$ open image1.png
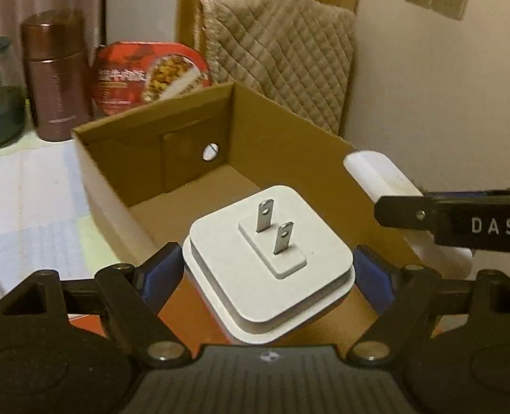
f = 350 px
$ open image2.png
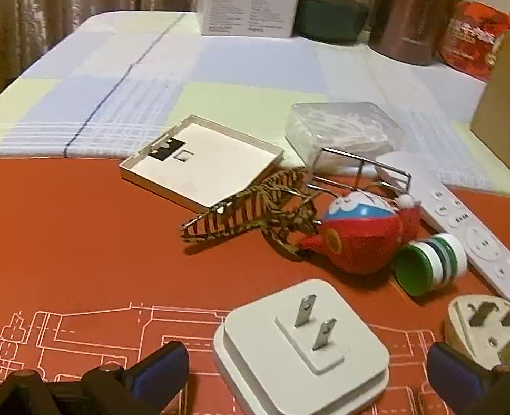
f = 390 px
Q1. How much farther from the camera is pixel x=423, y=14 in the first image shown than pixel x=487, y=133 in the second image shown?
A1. 12 inches

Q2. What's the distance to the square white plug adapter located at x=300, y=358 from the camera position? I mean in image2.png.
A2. About 6 inches

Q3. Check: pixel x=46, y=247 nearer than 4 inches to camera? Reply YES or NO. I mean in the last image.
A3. NO

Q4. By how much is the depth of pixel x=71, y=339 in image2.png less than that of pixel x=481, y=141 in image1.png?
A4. 19 inches

